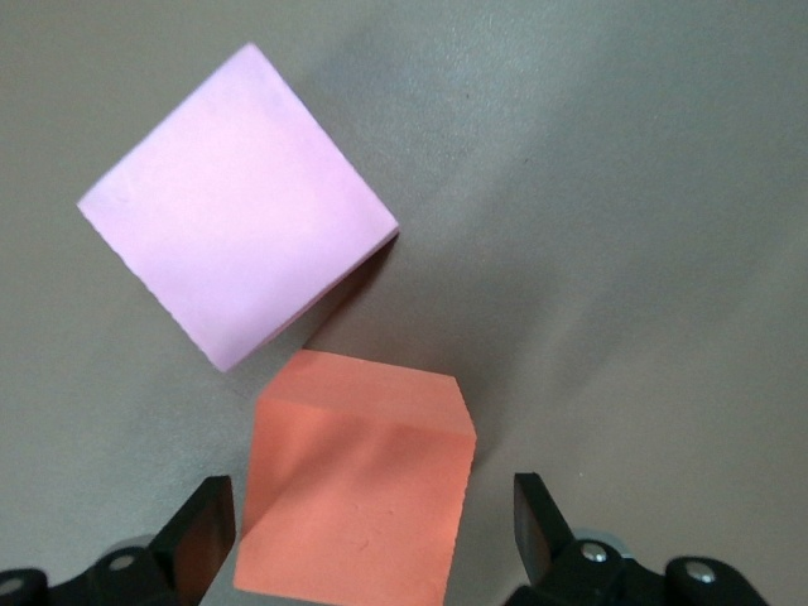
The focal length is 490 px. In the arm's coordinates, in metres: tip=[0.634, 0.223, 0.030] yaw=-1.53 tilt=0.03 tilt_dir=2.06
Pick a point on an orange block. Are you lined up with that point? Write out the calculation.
Orange block: pixel (355, 485)
Spot straight below the gripper: (374, 482)
Gap right in the picture ~ -0.002 m
Gap up in the picture ~ 0.013 m
Picture right, in the arm's axes = (cos(yaw), sin(yaw)) = (cos(-1.53), sin(-1.53)) = (0.041, -0.999)
Picture up, in the arm's axes = (-sin(yaw), cos(yaw)) = (0.999, 0.041)
Move = gap right * picture right + gap up * picture up = -0.002 * (0.041, -0.999) + 0.013 * (0.999, 0.041) = (0.013, 0.003) m
New position = tip + move = (0.634, 0.223) + (0.013, 0.003) = (0.647, 0.226) m
Distance to move = sqrt(0.013**2 + 0.003**2) = 0.013 m
Lined up (within 0.02 m)? 0.013 < 0.02, so yes
